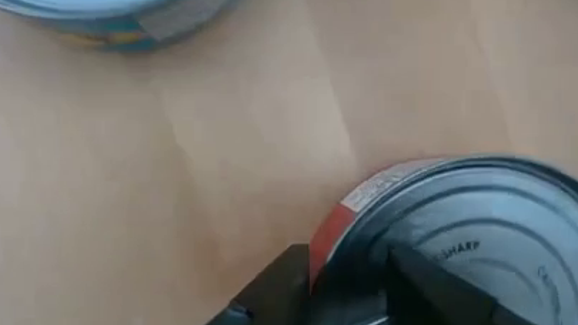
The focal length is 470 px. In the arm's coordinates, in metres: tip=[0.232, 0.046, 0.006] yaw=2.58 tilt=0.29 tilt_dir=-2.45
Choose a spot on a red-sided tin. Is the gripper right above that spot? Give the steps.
Red-sided tin: at (524, 258)
Spot straight below the gripper: (353, 264)
Error right in the picture ≈ 0.035 m
Error up in the picture ≈ 0.003 m
Picture right, in the arm's axes = (cos(yaw), sin(yaw)) = (cos(2.58), sin(2.58)) = (-0.846, 0.533)
Picture up, in the arm's axes = (-sin(yaw), cos(yaw)) = (-0.533, -0.846)
Move = error right * picture right + error up * picture up = 0.035 * (-0.846, 0.533) + 0.003 * (-0.533, -0.846) = (-0.031, 0.016) m
Goal = tip + move = (0.232, 0.046) + (-0.031, 0.016) = (0.201, 0.062) m
Distance to move = sqrt((-0.031)^2 + 0.016^2) = 0.035 m
Lined up (within 0.02 m)? 0.035 >= 0.02, so no
